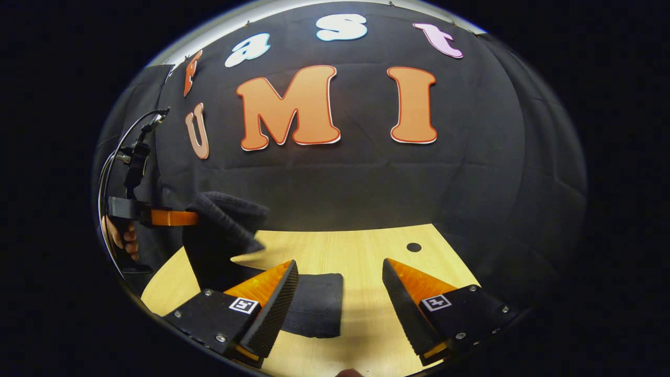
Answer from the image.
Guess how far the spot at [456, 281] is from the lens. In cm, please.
The range from the camera to the spot at [456, 281] is 31.6 centimetres.
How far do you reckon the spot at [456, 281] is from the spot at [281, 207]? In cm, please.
Between the spot at [456, 281] and the spot at [281, 207], the distance is 68.1 centimetres.
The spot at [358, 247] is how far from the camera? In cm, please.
From where the picture was taken, the spot at [358, 247] is about 53.7 centimetres away.
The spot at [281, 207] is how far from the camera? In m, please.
From the viewpoint of this photo, the spot at [281, 207] is 0.642 metres away.
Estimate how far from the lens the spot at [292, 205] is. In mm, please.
Relative to the camera, the spot at [292, 205] sits at a depth of 633 millimetres.
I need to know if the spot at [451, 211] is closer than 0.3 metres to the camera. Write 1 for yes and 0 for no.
0
